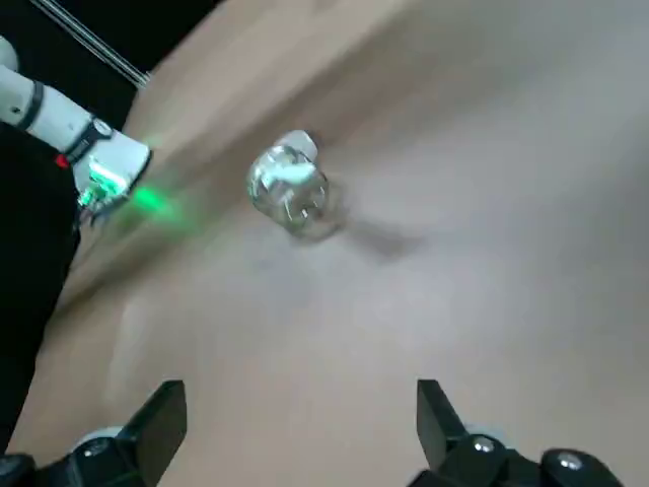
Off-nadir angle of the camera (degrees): 48°
